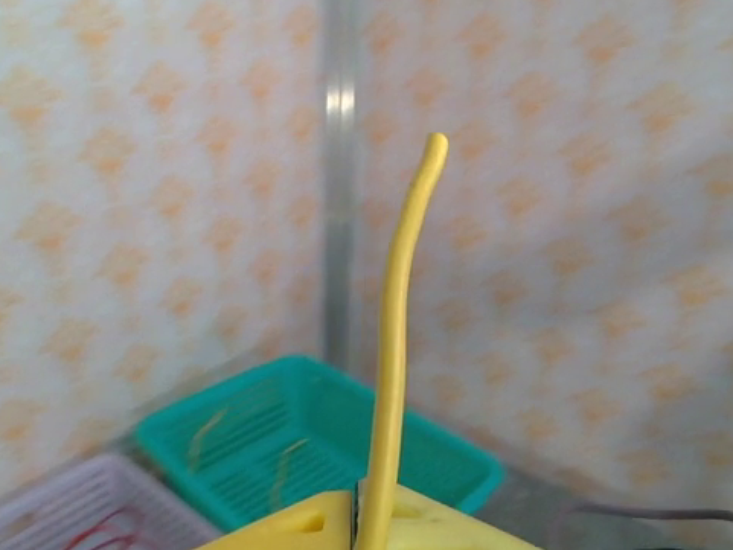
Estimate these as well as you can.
Could you estimate how far point (66, 509) is from the camera? Round it. Tell me briefly.
I'd estimate 25 inches.
Give me the range from the camera to point (453, 162). Round it. Tell me briefly.
I'd estimate 31 inches.
Now find how far point (724, 157) is from point (552, 116). Round it. Tell me briefly.
I'd say 7 inches.
Does point (552, 116) sit beyond the 68 inches mark from the camera? Write 1 for yes and 0 for no.
0
Is point (243, 421) nearer to the camera than point (680, 271), or the other way round? Tell me briefly.
It's point (680, 271).
